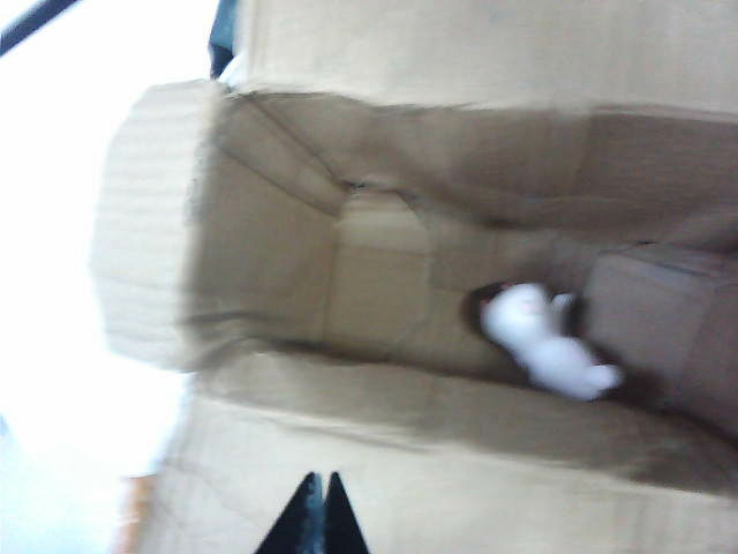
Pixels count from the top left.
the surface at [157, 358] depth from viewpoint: 0.177 m.
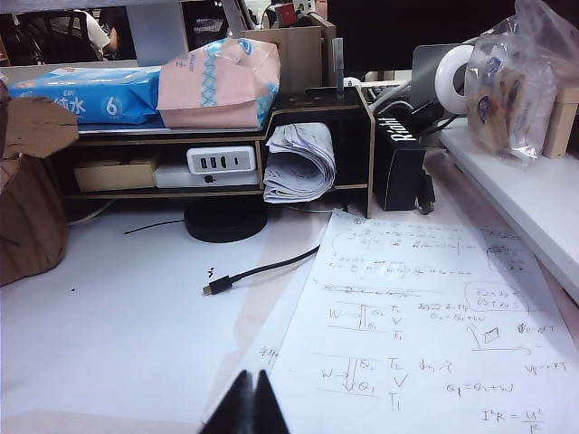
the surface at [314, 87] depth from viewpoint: 0.653 m.
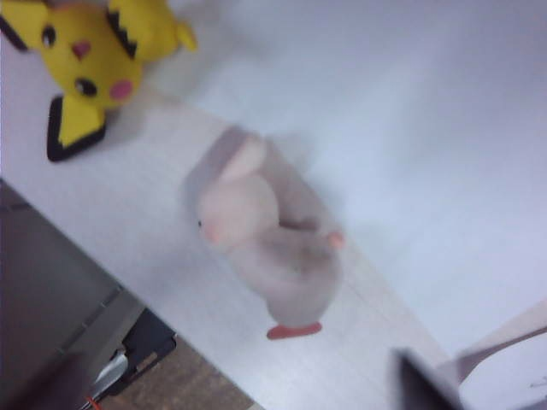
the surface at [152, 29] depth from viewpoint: 0.122 m.
